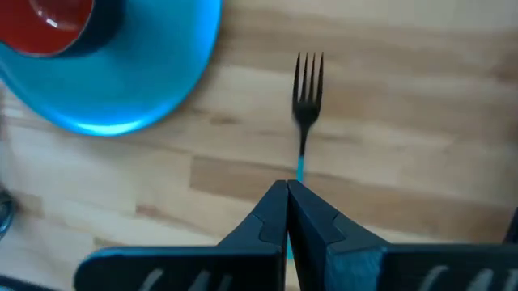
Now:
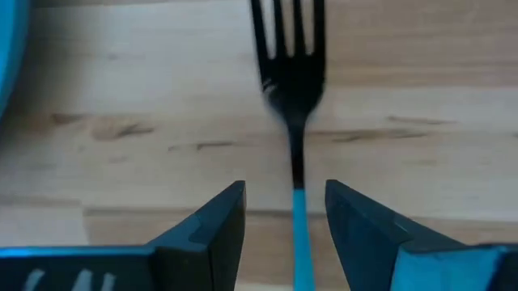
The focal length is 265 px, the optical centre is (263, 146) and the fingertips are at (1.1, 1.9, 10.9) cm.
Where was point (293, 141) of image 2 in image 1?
[302, 137]
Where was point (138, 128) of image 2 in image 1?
[232, 121]
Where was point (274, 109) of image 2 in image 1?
[296, 121]
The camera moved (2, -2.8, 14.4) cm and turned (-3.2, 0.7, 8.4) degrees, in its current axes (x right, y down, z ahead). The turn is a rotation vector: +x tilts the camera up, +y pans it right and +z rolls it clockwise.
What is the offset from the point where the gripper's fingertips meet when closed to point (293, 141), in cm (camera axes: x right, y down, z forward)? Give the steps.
Match in image 1: (302, 137)
Lens distortion: small, but the parallax is too slight for a reliable depth
Depth by eye: about 11.3 cm
Right of the camera = (x - centre x) * depth / focal length = (293 - 263) * 11.3 / 265 = 1.3 cm
Down from the camera = (y - centre y) * depth / focal length = (141 - 146) * 11.3 / 265 = -0.2 cm
Offset = (right, down, depth) - fingertips = (1.3, -0.2, 11.3) - (1.1, 1.9, 10.9) = (0.2, -2.1, 0.4) cm
Is that point where the fingertips would close? maybe
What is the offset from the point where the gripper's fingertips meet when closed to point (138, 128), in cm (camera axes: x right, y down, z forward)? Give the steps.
Match in image 1: (232, 121)
Lens distortion: small
Without the rotation = (232, 121) rotated by (3.2, -0.7, -8.4) degrees = (224, 111)
Disparity in x = 224 - 138 = 86 px
Pixels from centre = 224 - 263 = -39 px
Depth = (focal length * move right - pixels from centre * move ahead) / disparity = (265 * 2 - (-39) * 14.4) / 86 = (530 - (-561.6)) / 86 = 1091.6 / 86 = 12.7 cm
Right of the camera = (x - centre x) * depth / focal length = (138 - 263) * 12.7 / 265 = -6.0 cm
Down from the camera = (y - centre y) * depth / focal length = (128 - 146) * 12.7 / 265 = -0.9 cm
Offset = (right, down, depth) - fingertips = (-6.0, -0.9, 12.7) - (1.1, 1.9, 10.9) = (-7.1, -2.8, 1.8) cm
Is that point where the fingertips would close? no
